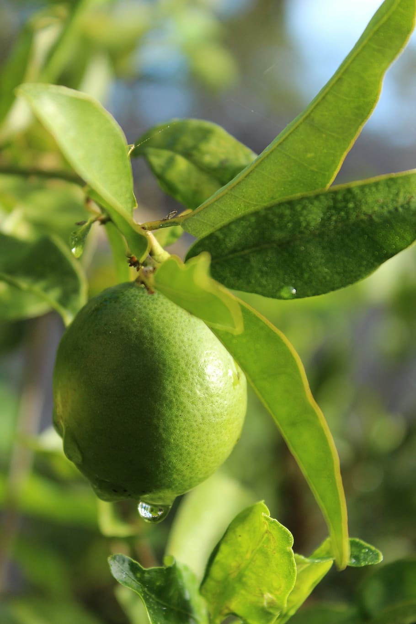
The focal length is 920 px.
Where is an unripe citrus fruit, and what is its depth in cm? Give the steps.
Pixel: (145, 396)
Opposite edges: (111, 287), (173, 499)
Size in pixels = √((173 − 111)² + (499 − 287)²) = 221 px
True size ≈ 5.6 cm
Distance from the camera = focal length × true size / size in pixels = 920 × 5.6 / 221 = 23.3 cm
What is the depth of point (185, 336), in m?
0.239
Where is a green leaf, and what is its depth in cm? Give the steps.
Pixel: (293, 415)
Opposite edges: (241, 301), (347, 561)
Size in pixels = √((347 − 241)² + (561 − 301)²) = 281 px
True size ≈ 6.6 cm
Distance from the camera = focal length × true size / size in pixels = 920 × 6.6 / 281 = 21.6 cm
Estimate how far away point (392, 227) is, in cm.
21.9
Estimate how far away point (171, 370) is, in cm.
23.4
